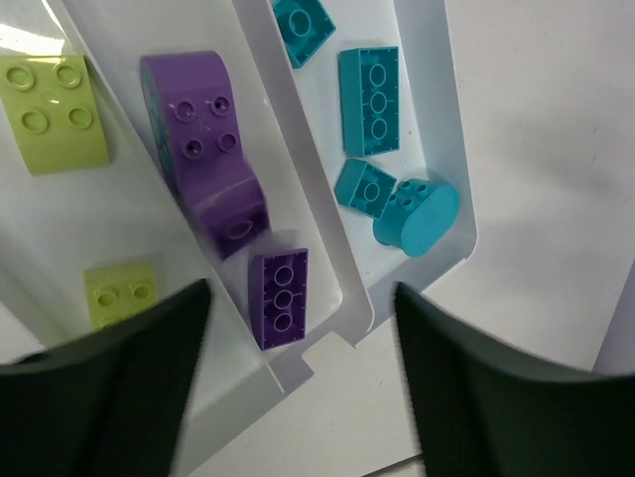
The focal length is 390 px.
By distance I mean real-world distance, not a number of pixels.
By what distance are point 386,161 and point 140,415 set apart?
0.241 meters

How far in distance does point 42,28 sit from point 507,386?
0.210m

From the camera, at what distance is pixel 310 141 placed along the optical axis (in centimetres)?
21.6

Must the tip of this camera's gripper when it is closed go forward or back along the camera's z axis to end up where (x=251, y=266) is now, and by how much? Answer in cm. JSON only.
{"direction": "forward", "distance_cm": 9.2}

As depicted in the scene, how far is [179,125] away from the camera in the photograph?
0.542 feet

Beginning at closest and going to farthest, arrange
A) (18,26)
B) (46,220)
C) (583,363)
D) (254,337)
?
(18,26) → (46,220) → (254,337) → (583,363)

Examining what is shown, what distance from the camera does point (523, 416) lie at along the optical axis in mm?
61

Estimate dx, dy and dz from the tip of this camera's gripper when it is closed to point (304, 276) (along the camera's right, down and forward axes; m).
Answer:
(-0.002, 0.005, 0.098)

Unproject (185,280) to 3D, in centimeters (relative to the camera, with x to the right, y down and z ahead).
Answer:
(-7.7, 2.3, 22.8)

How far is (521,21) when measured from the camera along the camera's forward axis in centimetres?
32.6

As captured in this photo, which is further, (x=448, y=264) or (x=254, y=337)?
(x=448, y=264)

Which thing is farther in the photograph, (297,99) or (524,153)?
(524,153)

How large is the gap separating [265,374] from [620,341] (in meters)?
0.715

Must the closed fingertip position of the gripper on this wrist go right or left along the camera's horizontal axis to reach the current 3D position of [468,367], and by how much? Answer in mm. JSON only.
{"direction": "right", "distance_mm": 38}

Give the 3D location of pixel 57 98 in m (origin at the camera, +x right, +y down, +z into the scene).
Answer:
(-0.104, -0.057, 0.154)

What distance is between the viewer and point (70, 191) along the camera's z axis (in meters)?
0.184

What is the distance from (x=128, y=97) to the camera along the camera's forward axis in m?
0.187

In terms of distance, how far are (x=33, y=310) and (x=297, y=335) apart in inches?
5.74

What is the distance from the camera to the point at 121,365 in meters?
0.080

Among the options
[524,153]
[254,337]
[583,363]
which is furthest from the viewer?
[583,363]

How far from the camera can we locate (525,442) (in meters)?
0.062

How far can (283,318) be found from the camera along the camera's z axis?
25.1cm

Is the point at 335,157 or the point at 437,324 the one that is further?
the point at 335,157

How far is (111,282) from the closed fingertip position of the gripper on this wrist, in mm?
101

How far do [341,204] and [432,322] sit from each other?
162 mm

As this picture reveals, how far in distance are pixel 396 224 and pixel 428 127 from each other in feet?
0.254

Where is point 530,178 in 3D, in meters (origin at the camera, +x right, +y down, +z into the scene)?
(0.224, -0.065, 0.402)
